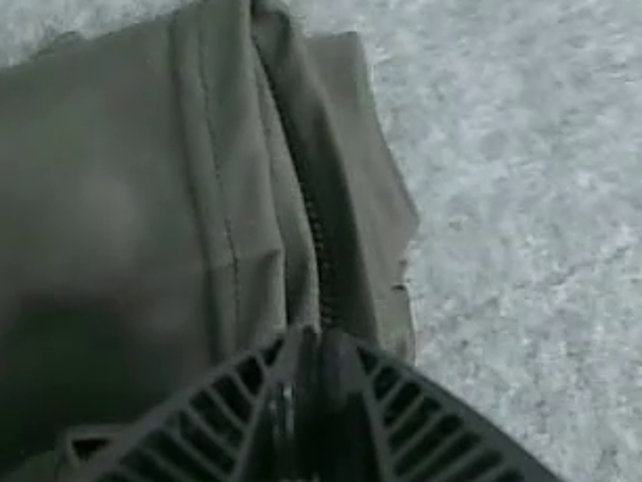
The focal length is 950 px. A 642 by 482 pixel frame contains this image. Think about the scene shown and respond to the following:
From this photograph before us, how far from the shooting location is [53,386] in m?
0.222

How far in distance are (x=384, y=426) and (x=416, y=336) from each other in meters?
0.127

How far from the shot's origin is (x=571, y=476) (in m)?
0.223

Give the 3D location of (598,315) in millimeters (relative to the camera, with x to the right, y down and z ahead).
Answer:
(66, 18, 225)

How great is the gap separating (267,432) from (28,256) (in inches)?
4.94

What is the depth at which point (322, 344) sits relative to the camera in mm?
127

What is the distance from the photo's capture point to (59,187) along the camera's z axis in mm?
223

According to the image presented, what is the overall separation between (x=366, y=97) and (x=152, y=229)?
63 millimetres

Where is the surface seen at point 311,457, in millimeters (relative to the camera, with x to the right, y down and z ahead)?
(-1, 27, 122)

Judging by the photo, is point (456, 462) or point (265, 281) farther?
point (265, 281)

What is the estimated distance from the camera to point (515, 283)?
23.0cm

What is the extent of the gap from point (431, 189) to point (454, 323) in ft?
0.111

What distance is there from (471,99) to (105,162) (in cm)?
9.0

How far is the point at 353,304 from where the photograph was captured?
0.685ft

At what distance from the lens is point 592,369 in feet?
0.736

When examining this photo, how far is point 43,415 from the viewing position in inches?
8.76

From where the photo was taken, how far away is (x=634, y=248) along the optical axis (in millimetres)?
225

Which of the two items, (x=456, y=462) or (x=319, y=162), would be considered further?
(x=319, y=162)

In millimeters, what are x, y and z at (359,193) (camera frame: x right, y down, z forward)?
(9, -11, 216)

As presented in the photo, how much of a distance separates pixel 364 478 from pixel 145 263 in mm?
114

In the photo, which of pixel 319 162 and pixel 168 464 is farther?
pixel 319 162
